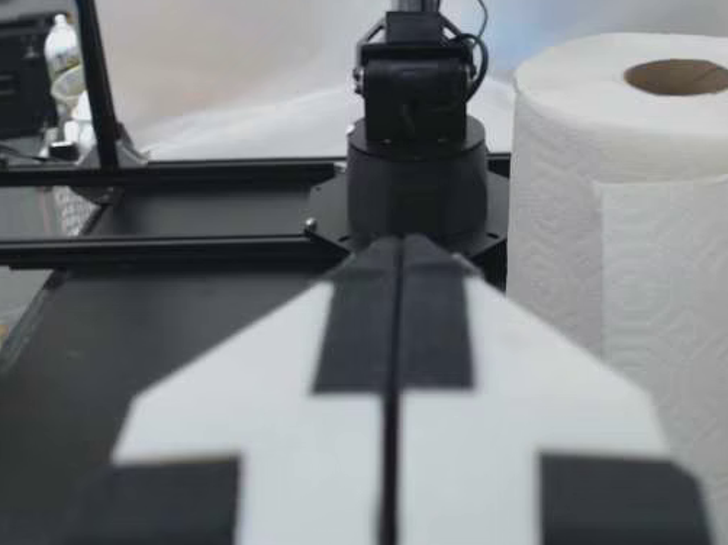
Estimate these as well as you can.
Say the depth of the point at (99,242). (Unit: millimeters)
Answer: Depth: 830 millimeters.
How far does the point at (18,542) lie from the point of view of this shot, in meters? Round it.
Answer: 0.53 meters or so.
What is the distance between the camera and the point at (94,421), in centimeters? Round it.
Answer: I'd estimate 62 centimeters.
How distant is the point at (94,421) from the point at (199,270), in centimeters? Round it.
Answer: Around 21 centimeters.
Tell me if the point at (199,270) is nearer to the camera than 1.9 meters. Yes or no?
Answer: yes
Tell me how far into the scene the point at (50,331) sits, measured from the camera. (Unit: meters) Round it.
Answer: The depth is 0.73 meters.
